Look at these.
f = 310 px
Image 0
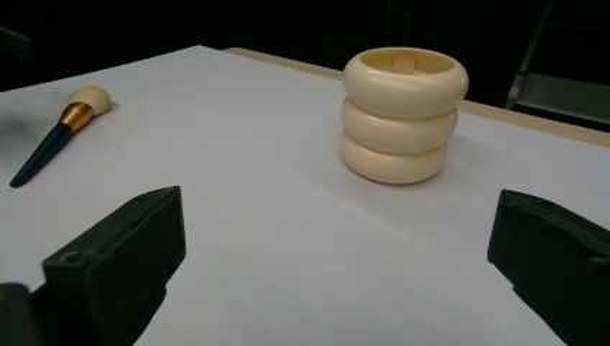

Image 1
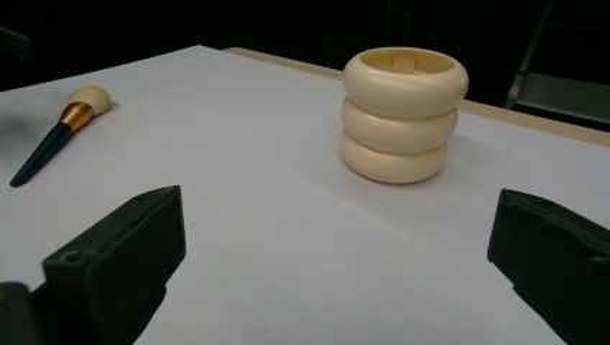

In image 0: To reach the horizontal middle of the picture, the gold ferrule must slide right.
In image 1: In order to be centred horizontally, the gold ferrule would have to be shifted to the right.
